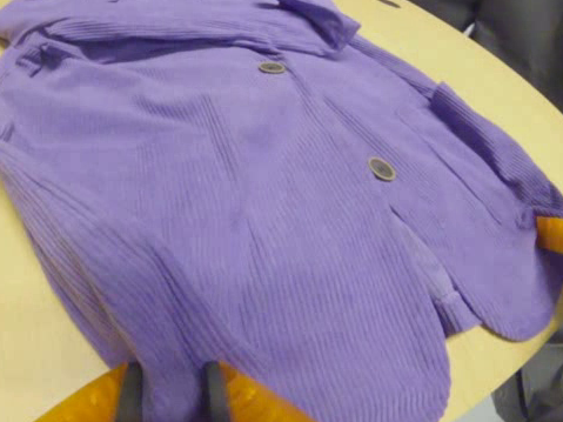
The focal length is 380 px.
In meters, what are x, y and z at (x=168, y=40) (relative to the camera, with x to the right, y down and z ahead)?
(-0.088, -0.168, 0.283)

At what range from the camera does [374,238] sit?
0.21m

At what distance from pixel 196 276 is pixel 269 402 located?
77mm

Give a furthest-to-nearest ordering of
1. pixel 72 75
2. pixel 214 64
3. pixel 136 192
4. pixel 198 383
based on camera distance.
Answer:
1. pixel 214 64
2. pixel 72 75
3. pixel 136 192
4. pixel 198 383

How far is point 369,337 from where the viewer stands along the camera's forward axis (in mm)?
169

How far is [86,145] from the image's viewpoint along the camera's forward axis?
204mm

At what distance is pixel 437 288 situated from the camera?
0.20 metres

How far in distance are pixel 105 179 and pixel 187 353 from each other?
0.12 metres

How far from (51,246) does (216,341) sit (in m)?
0.09

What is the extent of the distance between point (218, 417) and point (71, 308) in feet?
0.30

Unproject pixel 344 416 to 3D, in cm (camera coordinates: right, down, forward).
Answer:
(3.4, 9.9, 14.0)

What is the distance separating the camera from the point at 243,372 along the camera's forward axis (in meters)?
0.14

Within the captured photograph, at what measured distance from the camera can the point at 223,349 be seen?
0.14 meters

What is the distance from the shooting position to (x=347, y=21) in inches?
13.23

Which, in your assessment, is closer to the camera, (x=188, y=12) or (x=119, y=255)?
(x=119, y=255)

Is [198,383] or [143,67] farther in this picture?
[143,67]

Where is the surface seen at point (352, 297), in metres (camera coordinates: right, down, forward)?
(0.037, 0.048, 0.181)

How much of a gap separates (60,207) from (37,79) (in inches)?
6.90

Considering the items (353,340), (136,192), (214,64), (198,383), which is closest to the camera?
(198,383)

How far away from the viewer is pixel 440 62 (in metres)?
0.48

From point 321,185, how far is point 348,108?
10.4 cm

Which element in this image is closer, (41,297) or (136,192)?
(41,297)

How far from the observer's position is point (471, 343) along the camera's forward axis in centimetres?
19.1
